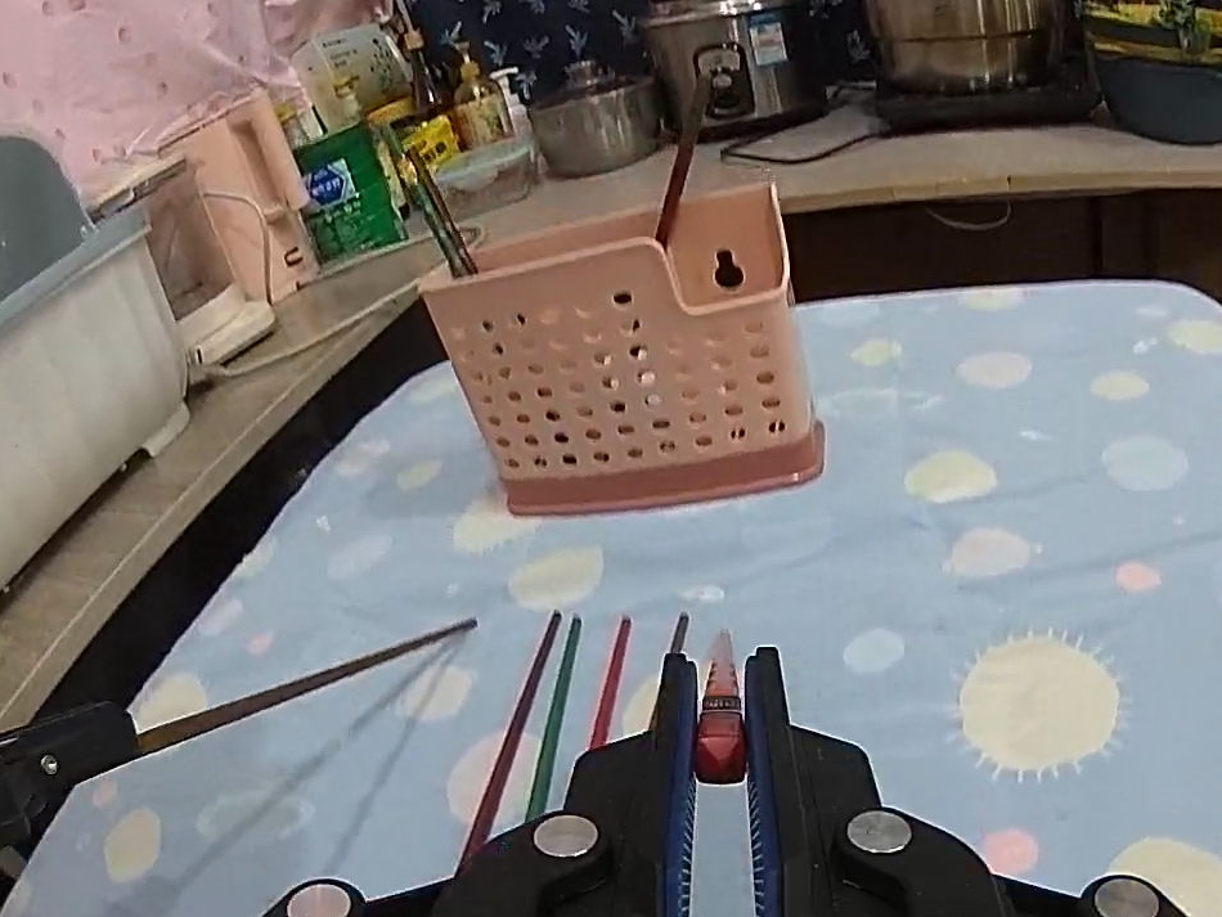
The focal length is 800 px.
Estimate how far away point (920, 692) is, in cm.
29.1
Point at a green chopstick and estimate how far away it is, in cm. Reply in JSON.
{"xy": [543, 772], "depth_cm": 29.7}
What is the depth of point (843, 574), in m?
0.35
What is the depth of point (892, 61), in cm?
88.7
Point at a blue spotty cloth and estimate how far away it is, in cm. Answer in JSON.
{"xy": [1087, 592], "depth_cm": 30.8}
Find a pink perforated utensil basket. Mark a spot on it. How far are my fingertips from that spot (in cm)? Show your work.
Where the fingertips would meet: at (731, 704), depth ≈ 12.9 cm
Pink perforated utensil basket: at (623, 371), depth ≈ 39.0 cm
Forward = object depth − fingertip depth = 39.0 − 12.9 = 26.1 cm
Right of the fingertips ≈ -5.1 cm
Down from the fingertips ≈ -9.2 cm
Straight-line distance = √(forward² + right² + down²) = √(26.1² + (-5.1)² + (-9.2)²) = 28.1 cm
